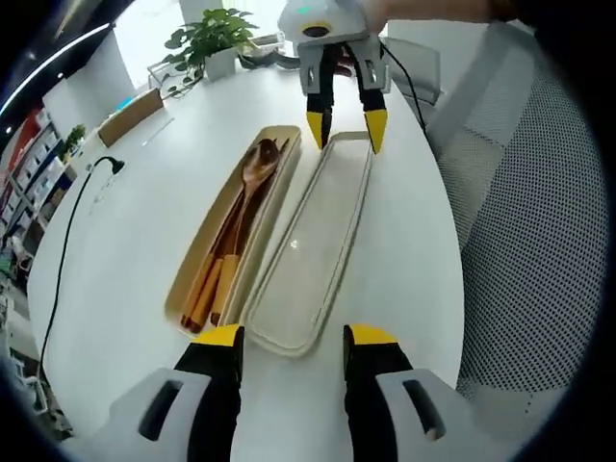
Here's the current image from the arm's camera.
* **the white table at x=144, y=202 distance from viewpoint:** 8.8 inches
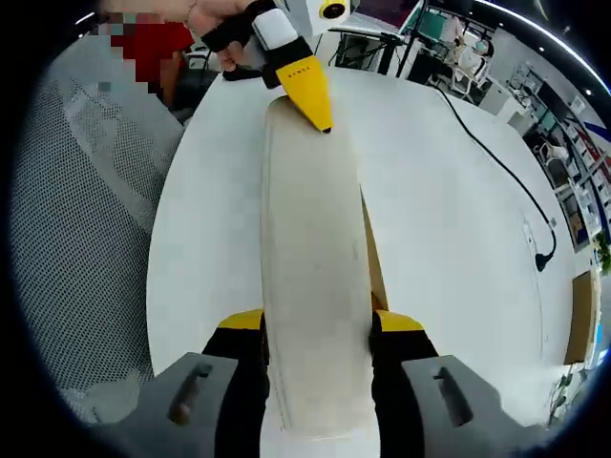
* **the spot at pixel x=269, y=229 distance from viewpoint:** 3.9 inches
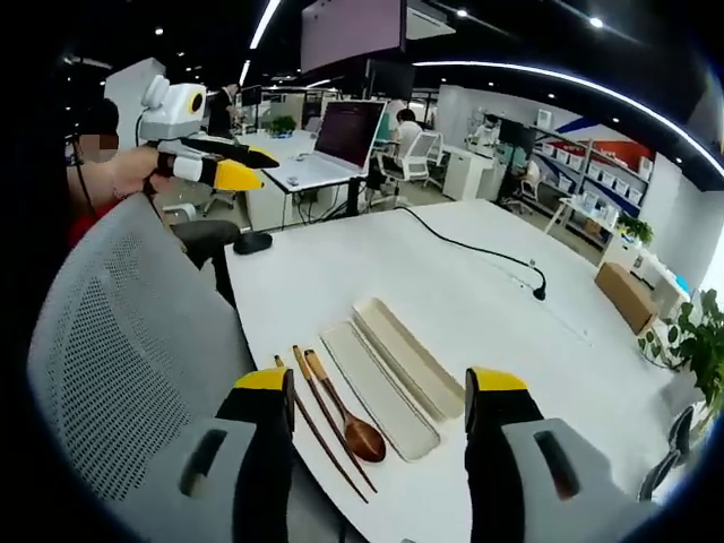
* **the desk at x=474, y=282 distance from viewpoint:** 20.9 inches
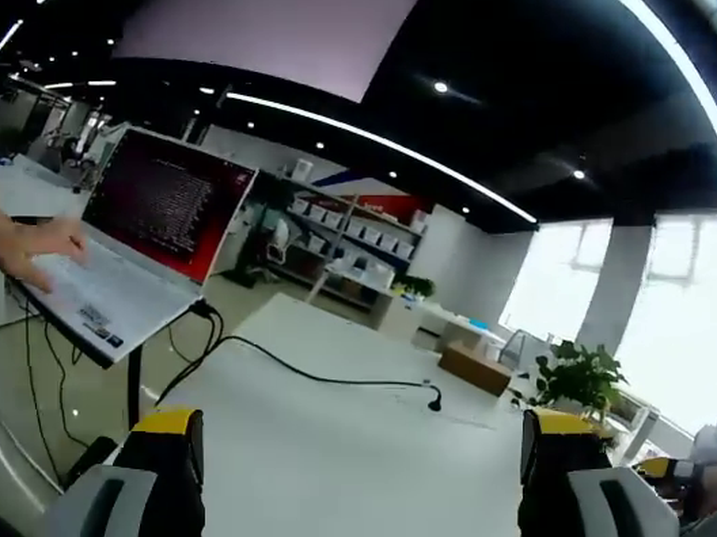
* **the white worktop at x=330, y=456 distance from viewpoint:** 14.4 inches
